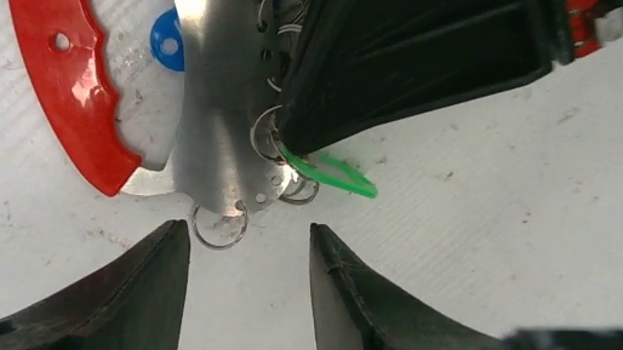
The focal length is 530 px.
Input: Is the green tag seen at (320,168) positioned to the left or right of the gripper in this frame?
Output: right
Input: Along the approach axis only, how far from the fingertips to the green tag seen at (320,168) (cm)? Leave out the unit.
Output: 4.7
